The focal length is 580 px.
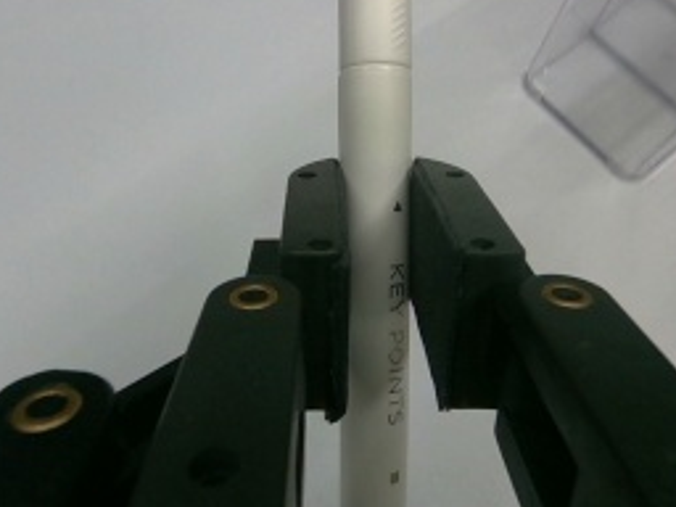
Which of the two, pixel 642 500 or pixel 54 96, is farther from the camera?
pixel 54 96

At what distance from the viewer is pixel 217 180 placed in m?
0.21

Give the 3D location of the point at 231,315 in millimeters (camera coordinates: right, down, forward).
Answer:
(-13, 7, 70)

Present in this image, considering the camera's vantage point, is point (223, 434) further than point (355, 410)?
No

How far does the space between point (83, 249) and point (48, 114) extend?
60 millimetres

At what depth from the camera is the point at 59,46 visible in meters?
0.23

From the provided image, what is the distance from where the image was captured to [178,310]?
192 mm

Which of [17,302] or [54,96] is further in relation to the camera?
[54,96]

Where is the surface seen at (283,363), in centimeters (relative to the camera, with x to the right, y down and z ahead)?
(-0.6, 1.2, 6.3)

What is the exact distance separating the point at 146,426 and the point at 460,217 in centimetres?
5.2

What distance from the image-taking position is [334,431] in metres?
0.18

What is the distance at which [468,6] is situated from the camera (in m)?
0.24

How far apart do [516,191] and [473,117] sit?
0.114ft

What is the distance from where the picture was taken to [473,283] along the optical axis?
0.255 feet

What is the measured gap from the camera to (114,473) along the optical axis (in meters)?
0.06

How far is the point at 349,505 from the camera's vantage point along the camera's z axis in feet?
0.34

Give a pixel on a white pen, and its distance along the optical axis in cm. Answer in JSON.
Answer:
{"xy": [376, 117], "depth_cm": 9.4}

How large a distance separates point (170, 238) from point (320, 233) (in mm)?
132
